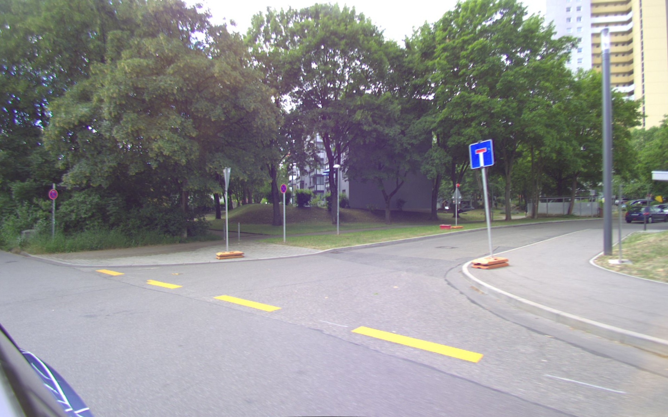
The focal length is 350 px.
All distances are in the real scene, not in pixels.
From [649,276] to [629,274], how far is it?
0.28m

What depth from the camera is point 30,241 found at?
1443 cm

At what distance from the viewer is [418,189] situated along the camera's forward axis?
1822 inches

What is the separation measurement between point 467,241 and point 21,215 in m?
20.8

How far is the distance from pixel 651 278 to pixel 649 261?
1.94 metres

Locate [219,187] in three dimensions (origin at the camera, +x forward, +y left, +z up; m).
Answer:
(16.29, 5.16, 0.93)

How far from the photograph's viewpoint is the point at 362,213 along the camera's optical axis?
1642 inches

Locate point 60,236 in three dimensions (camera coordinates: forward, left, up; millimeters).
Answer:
(14832, 11480, -1202)

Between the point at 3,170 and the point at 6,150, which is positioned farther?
the point at 3,170

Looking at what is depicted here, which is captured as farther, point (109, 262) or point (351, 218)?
point (351, 218)

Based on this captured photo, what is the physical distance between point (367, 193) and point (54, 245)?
112ft

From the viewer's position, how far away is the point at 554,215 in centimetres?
3894

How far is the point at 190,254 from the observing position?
12.6 meters

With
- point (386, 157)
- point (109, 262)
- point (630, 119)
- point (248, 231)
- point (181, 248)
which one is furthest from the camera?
point (630, 119)

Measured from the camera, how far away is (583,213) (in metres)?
37.9

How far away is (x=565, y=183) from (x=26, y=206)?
50.7m

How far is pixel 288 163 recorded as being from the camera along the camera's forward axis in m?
40.0

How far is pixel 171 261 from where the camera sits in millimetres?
10882

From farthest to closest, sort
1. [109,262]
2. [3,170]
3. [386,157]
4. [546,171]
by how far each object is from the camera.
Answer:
[546,171]
[386,157]
[3,170]
[109,262]

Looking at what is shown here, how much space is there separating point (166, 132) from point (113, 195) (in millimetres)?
6938

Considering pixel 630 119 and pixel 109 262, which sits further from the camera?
pixel 630 119

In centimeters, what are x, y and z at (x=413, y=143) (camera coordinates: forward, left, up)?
(3180, -776, 569)

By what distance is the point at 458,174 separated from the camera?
46.3 metres
